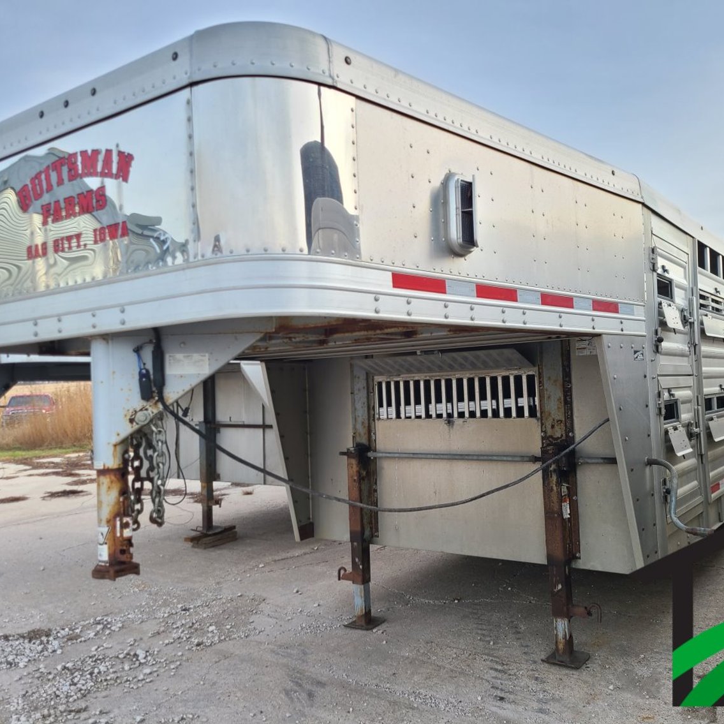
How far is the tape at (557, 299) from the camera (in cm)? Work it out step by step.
Endpoints: (540, 298), (573, 303)
Physical span ≈ 14.7 cm
Span in pixels = √((573 - 540)² + (303 - 298)²) = 33 px
Focal length ≈ 720 px
Distance from the camera = focal length × physical span / span in pixels = 720 × 14.7 / 33 = 320.7 cm
